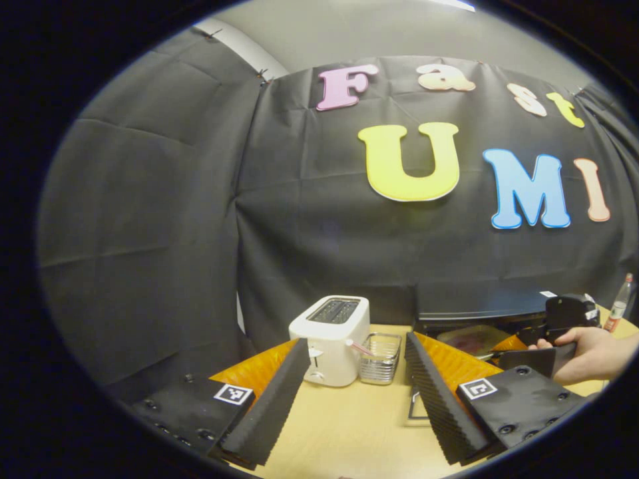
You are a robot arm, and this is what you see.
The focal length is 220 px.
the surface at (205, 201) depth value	26.1 inches
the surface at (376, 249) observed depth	25.4 inches
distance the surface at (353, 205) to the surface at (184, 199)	22.4 inches
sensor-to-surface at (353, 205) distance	26.3 inches
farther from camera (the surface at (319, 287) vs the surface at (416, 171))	the surface at (319, 287)
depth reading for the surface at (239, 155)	31.9 inches
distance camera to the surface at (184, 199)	23.6 inches
